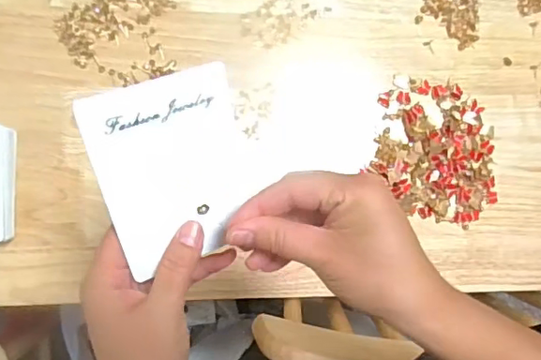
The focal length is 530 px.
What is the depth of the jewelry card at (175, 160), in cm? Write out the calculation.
Endpoints: (150, 80), (203, 256)
Actual size ~ 10.0 cm
Size in the image = sqrt((203 - 150)**2 + (256 - 80)**2) = 184 px
Depth = focal length * actual size / size in the image = 530 * 10.0 / 184 = 28.8 cm
